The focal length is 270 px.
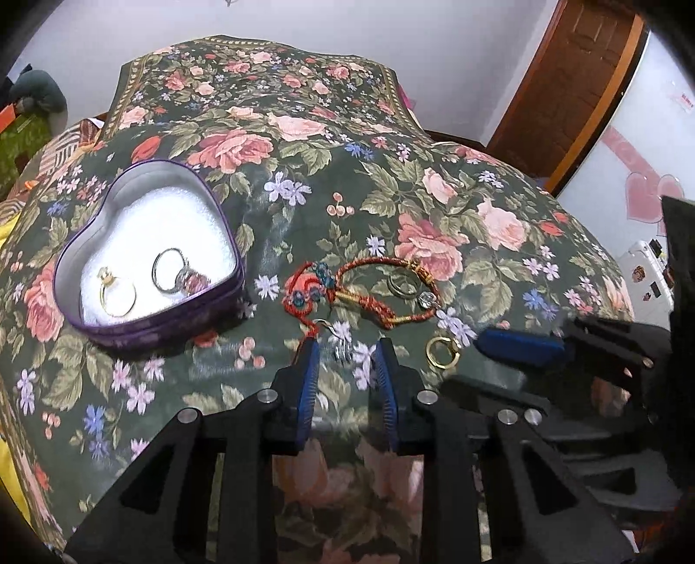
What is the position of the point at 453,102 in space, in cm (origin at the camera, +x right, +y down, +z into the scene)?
(76.8, -130.3, 153.2)

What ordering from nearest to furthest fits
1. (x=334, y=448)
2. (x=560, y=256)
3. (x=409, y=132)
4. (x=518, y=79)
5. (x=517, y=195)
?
1. (x=334, y=448)
2. (x=560, y=256)
3. (x=517, y=195)
4. (x=409, y=132)
5. (x=518, y=79)

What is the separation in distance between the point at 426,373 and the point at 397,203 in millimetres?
122

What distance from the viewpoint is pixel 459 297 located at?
0.531ft

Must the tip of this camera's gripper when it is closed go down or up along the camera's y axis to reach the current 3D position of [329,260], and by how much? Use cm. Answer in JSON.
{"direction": "up", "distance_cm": 4.6}

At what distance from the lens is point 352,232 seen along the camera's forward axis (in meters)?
0.17

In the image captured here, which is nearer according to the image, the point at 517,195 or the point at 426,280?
the point at 426,280

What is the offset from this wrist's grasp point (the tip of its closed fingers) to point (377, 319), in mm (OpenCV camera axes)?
(16, -13, 11)

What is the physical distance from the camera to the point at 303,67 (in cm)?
47.4

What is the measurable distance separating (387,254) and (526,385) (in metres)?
0.12

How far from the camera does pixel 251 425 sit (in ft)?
0.20

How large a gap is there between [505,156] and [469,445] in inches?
89.95

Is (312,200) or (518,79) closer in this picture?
(312,200)

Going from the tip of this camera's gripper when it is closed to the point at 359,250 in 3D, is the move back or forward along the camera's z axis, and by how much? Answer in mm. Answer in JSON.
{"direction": "forward", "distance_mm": 38}

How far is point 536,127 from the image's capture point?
52.55 inches

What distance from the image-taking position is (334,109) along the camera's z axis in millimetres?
489

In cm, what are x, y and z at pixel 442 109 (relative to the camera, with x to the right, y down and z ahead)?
(68.3, -124.4, 157.8)

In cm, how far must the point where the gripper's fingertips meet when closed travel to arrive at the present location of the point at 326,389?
2.5

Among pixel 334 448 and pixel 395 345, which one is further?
pixel 395 345

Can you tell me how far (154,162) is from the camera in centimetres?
11.0

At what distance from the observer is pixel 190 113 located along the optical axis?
348 millimetres

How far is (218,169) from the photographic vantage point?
146 millimetres

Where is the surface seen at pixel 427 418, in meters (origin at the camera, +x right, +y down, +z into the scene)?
(0.023, 0.042, 0.069)

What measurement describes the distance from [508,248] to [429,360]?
0.11 metres

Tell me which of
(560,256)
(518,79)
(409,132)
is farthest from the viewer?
(518,79)

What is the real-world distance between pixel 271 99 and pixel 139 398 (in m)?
0.37

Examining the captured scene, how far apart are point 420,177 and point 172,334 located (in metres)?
0.20
